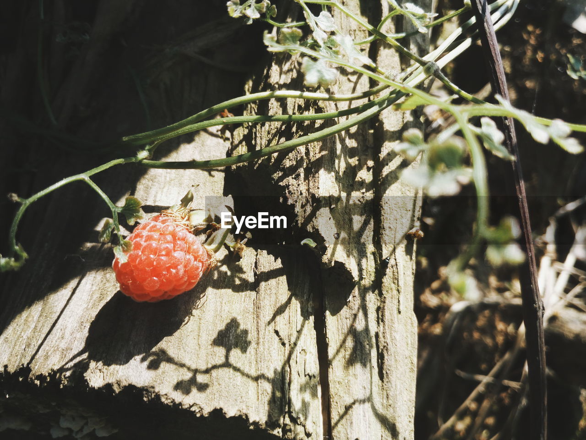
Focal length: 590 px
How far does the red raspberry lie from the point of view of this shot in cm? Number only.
10.9

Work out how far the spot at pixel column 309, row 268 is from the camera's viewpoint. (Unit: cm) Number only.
12.1

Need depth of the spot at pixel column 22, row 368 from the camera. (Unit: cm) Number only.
11.1

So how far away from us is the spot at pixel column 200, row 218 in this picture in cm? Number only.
12.2

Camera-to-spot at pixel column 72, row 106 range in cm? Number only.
14.1

